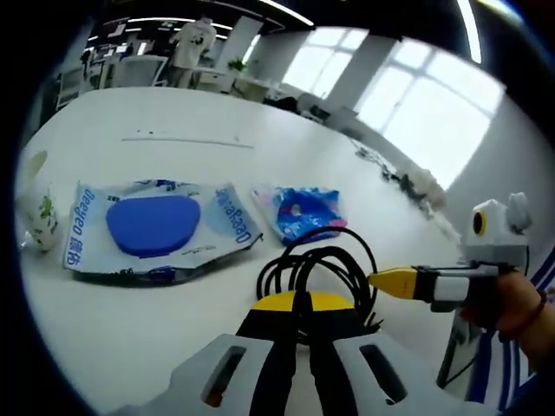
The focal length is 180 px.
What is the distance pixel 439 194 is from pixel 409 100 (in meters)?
1.439

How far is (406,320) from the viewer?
8.17 inches

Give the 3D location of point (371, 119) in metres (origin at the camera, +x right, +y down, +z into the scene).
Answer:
(1.045, -1.288, 2.124)

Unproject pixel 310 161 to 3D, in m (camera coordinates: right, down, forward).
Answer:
(0.040, -0.137, 0.475)

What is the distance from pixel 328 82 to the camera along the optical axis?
2.605m

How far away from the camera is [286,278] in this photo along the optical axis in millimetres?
182

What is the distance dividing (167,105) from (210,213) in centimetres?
47.3

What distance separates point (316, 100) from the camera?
2.472 meters

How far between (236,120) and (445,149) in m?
2.143

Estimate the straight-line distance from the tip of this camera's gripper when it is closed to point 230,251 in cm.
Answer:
6.6

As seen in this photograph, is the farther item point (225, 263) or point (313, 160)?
point (313, 160)

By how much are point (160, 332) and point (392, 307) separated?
11.07 inches

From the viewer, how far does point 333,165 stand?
53.8cm

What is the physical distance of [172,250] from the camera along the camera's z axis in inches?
5.33

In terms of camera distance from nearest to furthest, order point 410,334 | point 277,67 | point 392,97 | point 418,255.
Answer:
1. point 410,334
2. point 418,255
3. point 392,97
4. point 277,67

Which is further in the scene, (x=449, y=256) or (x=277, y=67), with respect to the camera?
(x=277, y=67)

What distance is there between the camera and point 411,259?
0.351m

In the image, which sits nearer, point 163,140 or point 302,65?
point 163,140

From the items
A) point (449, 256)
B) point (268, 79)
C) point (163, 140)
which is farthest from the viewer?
point (268, 79)

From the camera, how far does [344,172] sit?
555 mm

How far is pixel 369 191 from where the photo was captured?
20.95 inches

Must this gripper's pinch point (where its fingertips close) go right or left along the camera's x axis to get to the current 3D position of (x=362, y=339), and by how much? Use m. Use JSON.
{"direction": "right", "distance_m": 0.028}

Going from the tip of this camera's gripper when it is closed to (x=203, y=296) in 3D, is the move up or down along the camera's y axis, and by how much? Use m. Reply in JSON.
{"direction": "down", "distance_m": 0.020}

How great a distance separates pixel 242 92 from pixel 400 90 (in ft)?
8.952

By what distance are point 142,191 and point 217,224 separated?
0.107m

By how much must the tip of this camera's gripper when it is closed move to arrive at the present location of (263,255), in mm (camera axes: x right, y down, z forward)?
(-32, -5, 70)

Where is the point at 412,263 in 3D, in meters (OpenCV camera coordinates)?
(0.262, 0.111, 0.340)
